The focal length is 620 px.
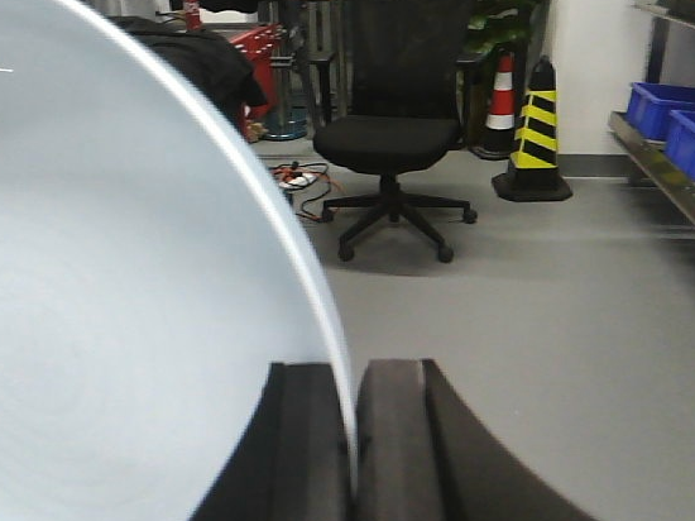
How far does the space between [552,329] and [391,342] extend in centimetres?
49.6

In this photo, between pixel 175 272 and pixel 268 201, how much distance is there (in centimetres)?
3.9

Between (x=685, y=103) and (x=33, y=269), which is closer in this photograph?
(x=33, y=269)

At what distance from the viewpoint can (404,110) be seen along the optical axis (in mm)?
2463

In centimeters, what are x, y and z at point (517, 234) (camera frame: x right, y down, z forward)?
(67.8, -10.4, 249.4)

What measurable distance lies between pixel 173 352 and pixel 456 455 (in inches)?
3.21

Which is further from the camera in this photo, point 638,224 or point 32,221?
point 638,224

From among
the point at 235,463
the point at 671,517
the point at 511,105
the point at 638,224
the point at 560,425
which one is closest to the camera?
the point at 235,463

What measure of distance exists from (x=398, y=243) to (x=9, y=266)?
7.634 ft

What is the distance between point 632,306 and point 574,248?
0.41m

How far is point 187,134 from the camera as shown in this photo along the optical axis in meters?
0.12

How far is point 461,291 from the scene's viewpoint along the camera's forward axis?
6.990 ft

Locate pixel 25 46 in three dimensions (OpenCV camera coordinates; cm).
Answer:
(-6.4, -4.3, 12.5)

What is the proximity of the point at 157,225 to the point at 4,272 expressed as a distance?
4.5 centimetres

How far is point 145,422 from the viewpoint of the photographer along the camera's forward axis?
0.498 feet

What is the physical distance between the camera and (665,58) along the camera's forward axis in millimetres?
2637

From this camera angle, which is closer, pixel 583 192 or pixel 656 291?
pixel 656 291

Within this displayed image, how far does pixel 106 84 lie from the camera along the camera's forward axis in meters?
0.12

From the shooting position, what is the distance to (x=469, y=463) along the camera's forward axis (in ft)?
0.28

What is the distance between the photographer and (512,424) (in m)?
1.58

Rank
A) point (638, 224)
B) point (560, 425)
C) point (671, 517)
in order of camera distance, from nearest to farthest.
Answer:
point (671, 517) → point (560, 425) → point (638, 224)

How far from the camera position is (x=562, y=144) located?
2.90 m

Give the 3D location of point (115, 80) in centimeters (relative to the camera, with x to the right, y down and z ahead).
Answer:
(-4.5, -3.5, 12.1)
